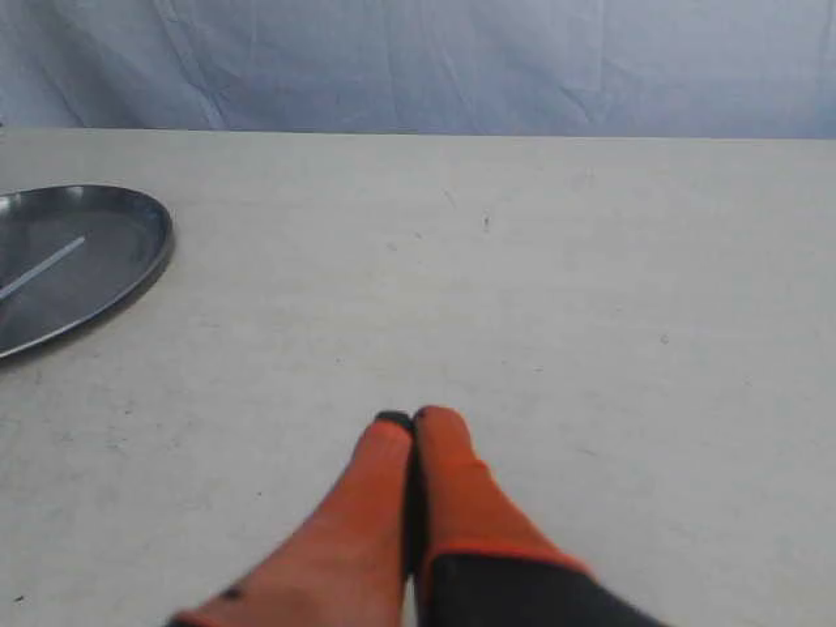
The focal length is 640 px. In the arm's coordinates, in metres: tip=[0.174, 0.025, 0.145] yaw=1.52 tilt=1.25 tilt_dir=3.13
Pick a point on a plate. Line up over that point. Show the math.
Plate: pixel (124, 280)
Where the gripper would land: below the picture
Offset right in the picture ≈ -0.236 m
Offset up in the picture ≈ 0.309 m
Picture right, in the arm's axes = (cos(yaw), sin(yaw)) = (cos(1.52), sin(1.52)) = (0.051, 0.999)
Picture up, in the arm's axes = (-sin(yaw), cos(yaw)) = (-0.999, 0.051)
Move = offset right × picture right + offset up × picture up = -0.236 × (0.051, 0.999) + 0.309 × (-0.999, 0.051) = (-0.321, -0.220) m
New position = tip + move = (0.174, 0.025) + (-0.321, -0.220) = (-0.147, -0.195) m
Length of the move = √((-0.321)² + (-0.220)²) = 0.389 m
Lined up before the move (within 0.02 m)? 0.389 ≥ 0.02, so no
